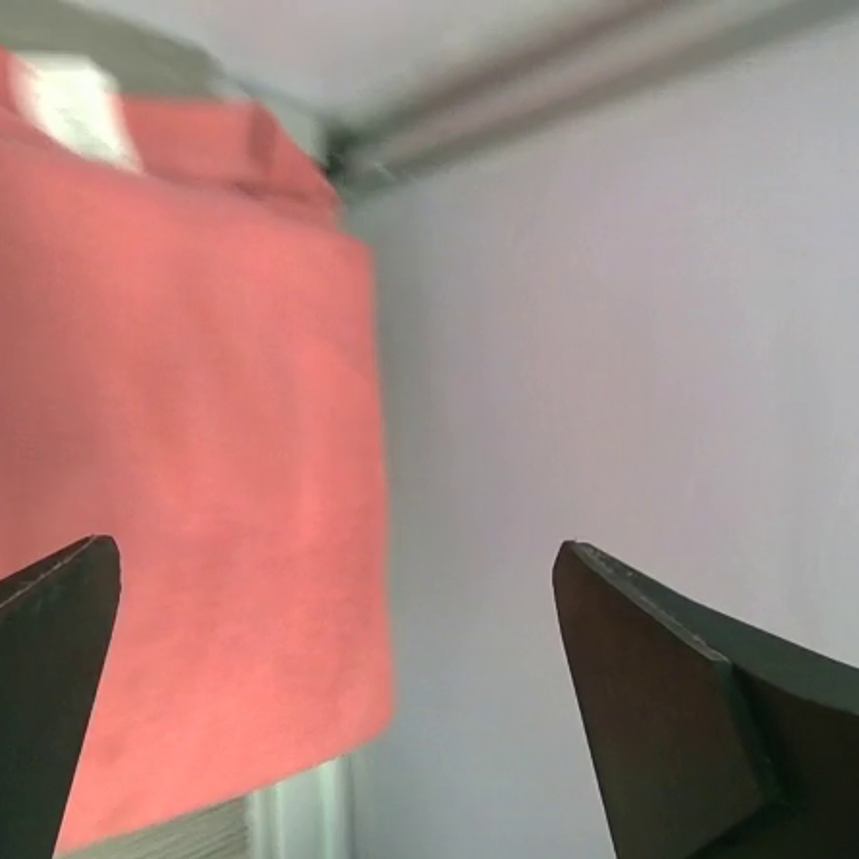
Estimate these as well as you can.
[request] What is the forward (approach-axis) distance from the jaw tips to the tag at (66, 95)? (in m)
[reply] Estimated 0.147 m.
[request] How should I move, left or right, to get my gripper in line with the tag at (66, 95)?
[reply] Looks like left.
